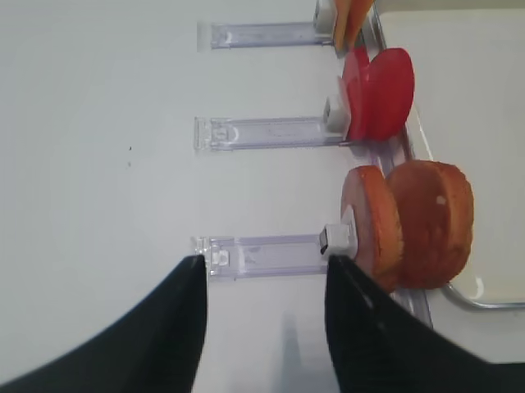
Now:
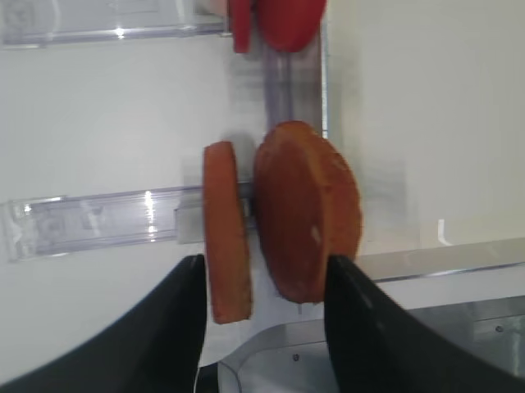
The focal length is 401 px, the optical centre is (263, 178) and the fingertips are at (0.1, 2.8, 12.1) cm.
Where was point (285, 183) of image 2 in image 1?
[407, 193]
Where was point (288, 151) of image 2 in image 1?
[407, 170]
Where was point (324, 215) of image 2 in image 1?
[444, 182]
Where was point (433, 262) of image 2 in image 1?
out of view
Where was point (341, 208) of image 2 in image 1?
[455, 178]
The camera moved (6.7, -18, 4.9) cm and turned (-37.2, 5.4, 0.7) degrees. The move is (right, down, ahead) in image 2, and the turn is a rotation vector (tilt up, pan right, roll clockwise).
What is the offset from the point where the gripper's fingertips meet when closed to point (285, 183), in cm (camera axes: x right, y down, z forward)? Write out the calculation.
Match in image 1: (407, 193)
Lens distortion: small
Without the rotation = (407, 193) rotated by (37.2, -5.4, -0.7) degrees = (389, -101)
Parallax in y = -101 - 183 = -284 px
Pixels from centre = -101 - 178 = -279 px
Depth = (focal length * move down - pixels from centre * move ahead) / parallax = (401 * (-18) - (-279) * 4.9) / (-284) = (-7218 - (-1367.1)) / (-284) = -5850.9 / (-284) = 20.6 cm
Right of the camera = (x - centre x) * depth / focal length = (285 - 263) * 20.6 / 401 = 1.1 cm
Down from the camera = (y - centre y) * depth / focal length = (183 - 178) * 20.6 / 401 = 0.3 cm
From the fingertips = (right, down, depth) - fingertips = (1.1, 0.3, 20.6) - (0.1, 2.8, 12.1) = (1.0, -2.5, 8.5) cm
Between the fingers? no
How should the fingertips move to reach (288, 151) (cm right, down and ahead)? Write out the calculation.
Match in image 1: (407, 170)
Lens distortion: small
Without the rotation = (407, 170) rotated by (37.2, -5.4, -0.7) degrees = (395, -136)
Parallax in y = -136 - 151 = -287 px
Pixels from centre = -136 - 178 = -314 px
Depth = (focal length * move down - pixels from centre * move ahead) / parallax = (401 * (-18) - (-314) * 4.9) / (-287) = (-7218 - (-1538.6)) / (-287) = -5679.4 / (-287) = 19.8 cm
Right of the camera = (x - centre x) * depth / focal length = (288 - 263) * 19.8 / 401 = 1.2 cm
Down from the camera = (y - centre y) * depth / focal length = (151 - 178) * 19.8 / 401 = -1.3 cm
From the fingertips = (right, down, depth) - fingertips = (1.2, -1.3, 19.8) - (0.1, 2.8, 12.1) = (1.1, -4.1, 7.7) cm
Between the fingers? no
